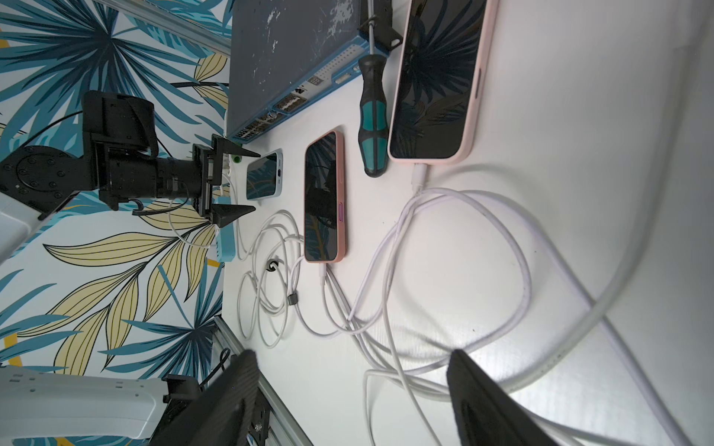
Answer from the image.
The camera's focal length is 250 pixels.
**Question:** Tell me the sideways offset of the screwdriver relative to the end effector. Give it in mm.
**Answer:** Right by 18 millimetres.

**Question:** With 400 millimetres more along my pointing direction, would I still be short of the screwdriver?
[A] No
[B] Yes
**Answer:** A

